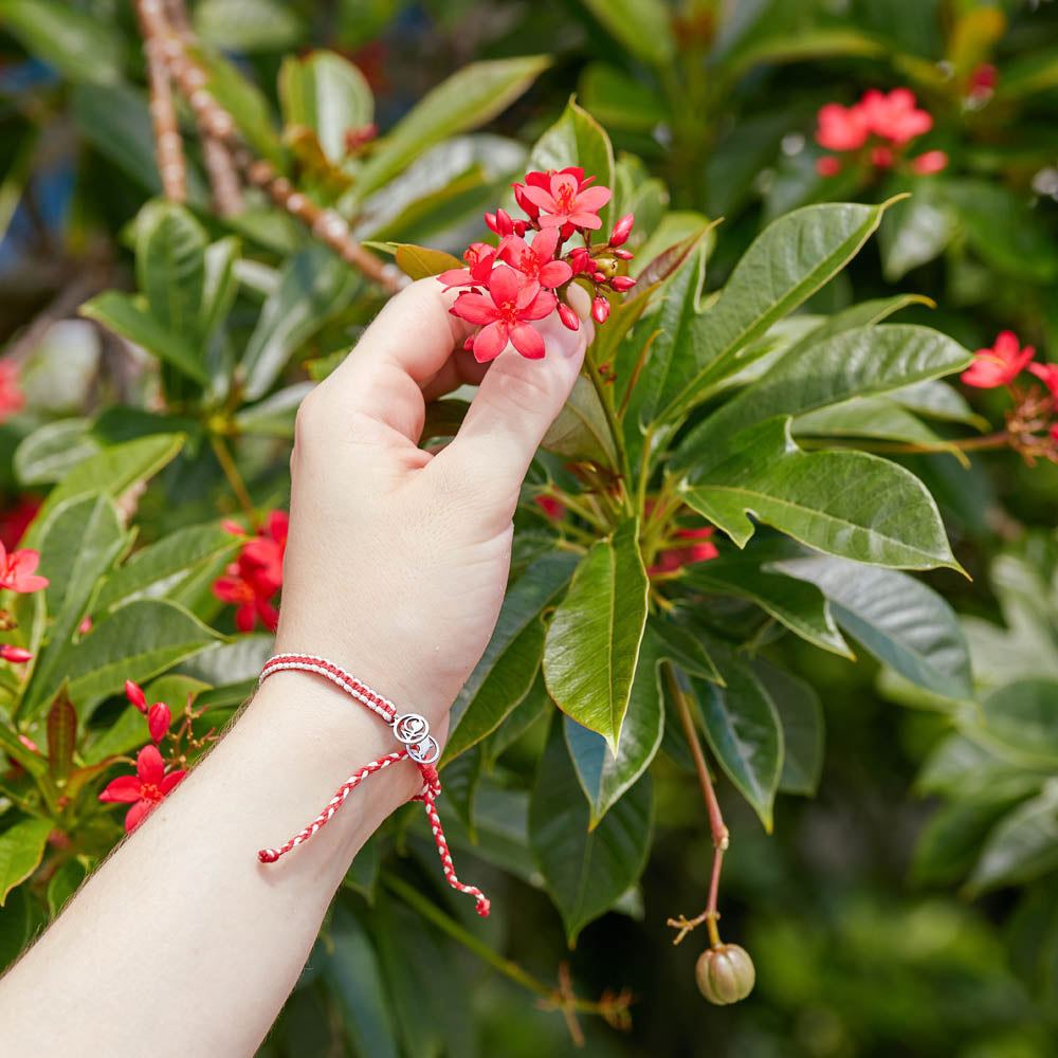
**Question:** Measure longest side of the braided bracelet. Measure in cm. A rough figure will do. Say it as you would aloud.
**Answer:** Eight centimetres.

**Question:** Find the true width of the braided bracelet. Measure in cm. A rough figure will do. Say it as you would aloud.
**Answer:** Six centimetres.

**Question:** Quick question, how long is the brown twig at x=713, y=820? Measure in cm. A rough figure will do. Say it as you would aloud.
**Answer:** Eight centimetres.

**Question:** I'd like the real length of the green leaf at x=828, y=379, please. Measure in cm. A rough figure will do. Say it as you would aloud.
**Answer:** Nine centimetres.

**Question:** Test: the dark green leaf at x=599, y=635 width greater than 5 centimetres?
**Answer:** No.

